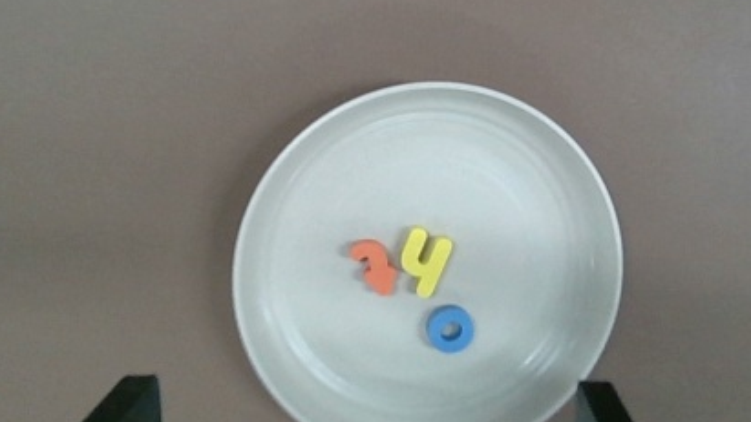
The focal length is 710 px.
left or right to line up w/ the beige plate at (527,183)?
Right.
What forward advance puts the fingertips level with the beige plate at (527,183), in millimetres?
214 mm.
